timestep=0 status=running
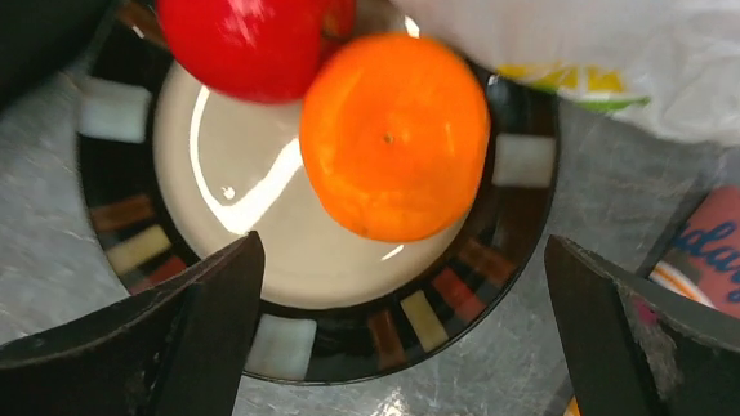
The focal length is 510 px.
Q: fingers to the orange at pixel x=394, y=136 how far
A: Around 5.4 centimeters, I'd say.
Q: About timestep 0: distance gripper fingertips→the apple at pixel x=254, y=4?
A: Around 10.2 centimeters to the apple at pixel x=254, y=4.
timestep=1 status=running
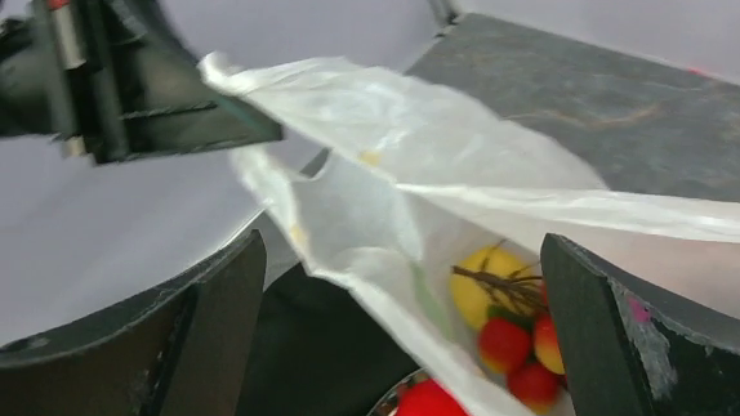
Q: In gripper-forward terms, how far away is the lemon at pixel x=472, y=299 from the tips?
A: About 10.1 centimeters along the axis.
